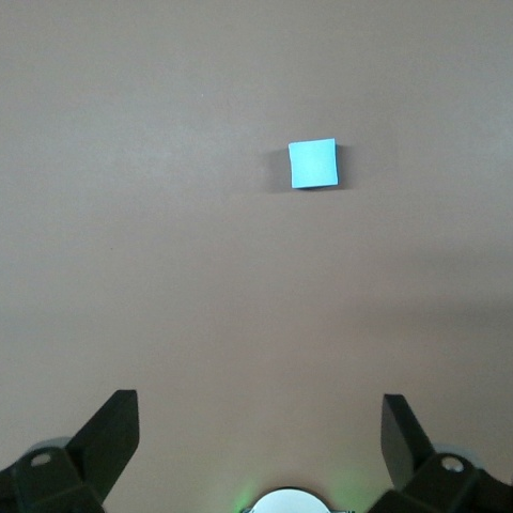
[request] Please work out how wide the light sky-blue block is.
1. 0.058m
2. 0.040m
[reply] 1
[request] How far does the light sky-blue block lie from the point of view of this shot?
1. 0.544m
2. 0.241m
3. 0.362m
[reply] 1
